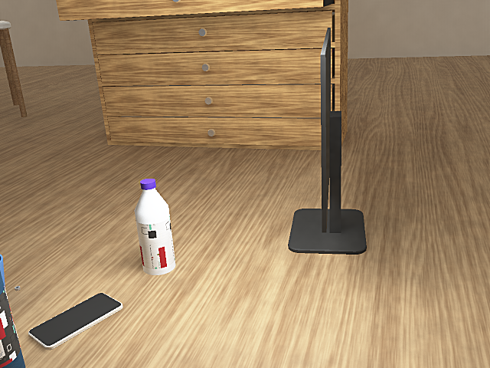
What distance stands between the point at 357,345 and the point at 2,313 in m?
0.54

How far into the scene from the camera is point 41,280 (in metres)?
1.07

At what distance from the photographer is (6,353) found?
765 mm

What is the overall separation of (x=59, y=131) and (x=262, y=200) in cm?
127.2

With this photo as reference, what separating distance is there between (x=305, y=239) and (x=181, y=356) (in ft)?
1.42

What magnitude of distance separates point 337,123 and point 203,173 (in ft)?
2.14

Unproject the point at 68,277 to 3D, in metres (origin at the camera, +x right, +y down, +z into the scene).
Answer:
(-0.370, 0.197, 1.077)

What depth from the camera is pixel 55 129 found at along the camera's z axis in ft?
7.59

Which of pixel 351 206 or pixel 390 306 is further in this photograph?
pixel 351 206

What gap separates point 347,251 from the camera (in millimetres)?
1093

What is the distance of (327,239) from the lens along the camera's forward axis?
1.14m

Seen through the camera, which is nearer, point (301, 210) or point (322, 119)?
point (322, 119)

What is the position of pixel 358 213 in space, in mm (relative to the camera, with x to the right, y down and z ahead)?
(280, 72, 1262)

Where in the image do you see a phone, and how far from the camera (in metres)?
(74, 320), 0.918 metres

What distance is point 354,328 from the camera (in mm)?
862

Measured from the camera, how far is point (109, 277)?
106.9 cm

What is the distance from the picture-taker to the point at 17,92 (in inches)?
100.94

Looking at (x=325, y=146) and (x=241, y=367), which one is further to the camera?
(x=325, y=146)
